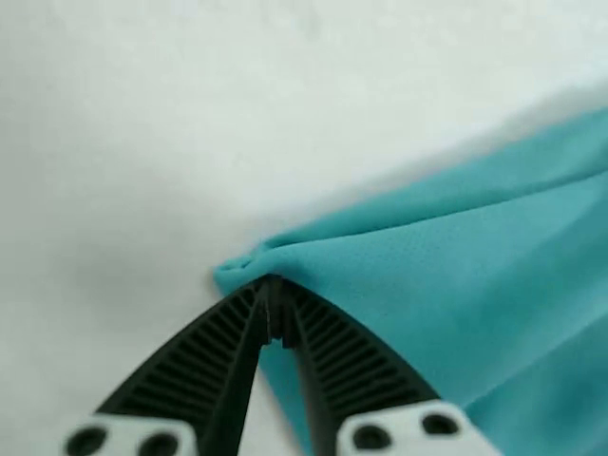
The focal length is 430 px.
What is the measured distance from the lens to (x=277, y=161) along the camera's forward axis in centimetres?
12.9

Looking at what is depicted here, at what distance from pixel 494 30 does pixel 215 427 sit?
118mm

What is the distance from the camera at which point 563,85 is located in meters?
0.12

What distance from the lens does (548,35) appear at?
0.383ft

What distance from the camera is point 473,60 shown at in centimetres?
11.9

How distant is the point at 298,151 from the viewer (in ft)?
0.42

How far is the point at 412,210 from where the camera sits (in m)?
0.13

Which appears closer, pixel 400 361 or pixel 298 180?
pixel 400 361

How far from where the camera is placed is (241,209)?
135 mm

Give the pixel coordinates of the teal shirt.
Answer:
(427,267)

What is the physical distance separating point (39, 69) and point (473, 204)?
13.1cm

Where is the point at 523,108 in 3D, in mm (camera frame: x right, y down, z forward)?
(66, -33, 125)

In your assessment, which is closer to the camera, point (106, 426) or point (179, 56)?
point (106, 426)

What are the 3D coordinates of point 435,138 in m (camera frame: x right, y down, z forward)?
(0.042, -0.025, 0.128)

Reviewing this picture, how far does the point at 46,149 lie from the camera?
0.409 feet

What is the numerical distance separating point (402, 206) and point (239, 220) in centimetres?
5.1

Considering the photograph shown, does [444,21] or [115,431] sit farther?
[444,21]

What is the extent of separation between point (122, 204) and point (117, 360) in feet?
0.20
